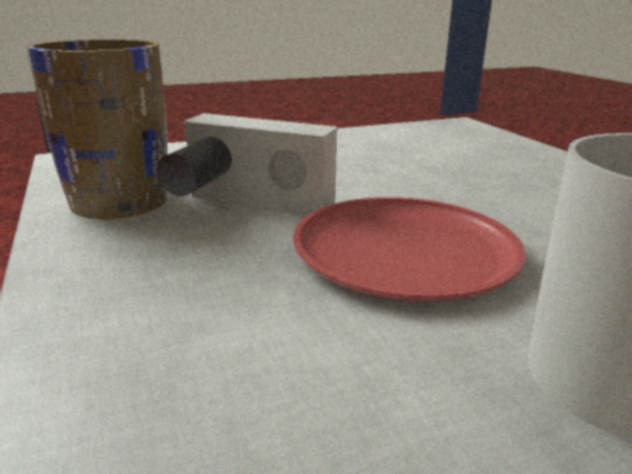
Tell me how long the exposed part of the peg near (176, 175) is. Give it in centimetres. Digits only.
4.9
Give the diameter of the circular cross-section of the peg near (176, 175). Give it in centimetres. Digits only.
3.1
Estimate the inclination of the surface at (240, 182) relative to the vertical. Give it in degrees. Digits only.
0
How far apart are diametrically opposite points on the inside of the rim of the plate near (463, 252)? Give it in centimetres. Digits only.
13.4
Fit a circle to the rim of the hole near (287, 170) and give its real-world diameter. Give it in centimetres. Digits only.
3.1
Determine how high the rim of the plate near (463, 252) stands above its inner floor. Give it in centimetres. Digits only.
0.8
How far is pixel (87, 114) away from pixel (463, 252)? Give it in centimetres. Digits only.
25.8
